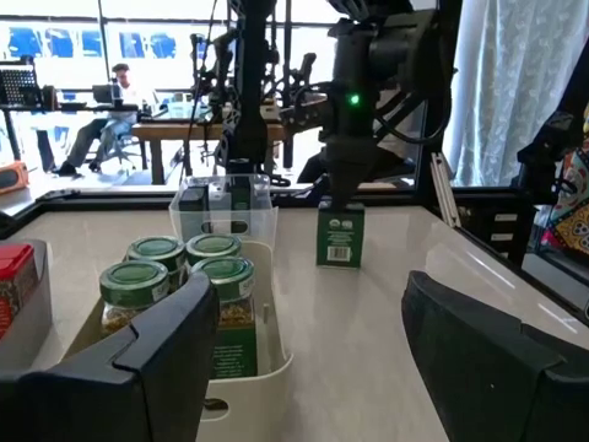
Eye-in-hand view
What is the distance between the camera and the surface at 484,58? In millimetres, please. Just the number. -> 2546
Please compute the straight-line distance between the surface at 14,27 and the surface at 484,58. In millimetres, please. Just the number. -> 3409
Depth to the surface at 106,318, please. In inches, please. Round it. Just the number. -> 10
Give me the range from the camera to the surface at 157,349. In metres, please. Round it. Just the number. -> 0.06
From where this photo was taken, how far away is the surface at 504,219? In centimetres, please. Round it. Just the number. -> 87
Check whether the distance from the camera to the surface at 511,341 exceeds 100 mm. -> no
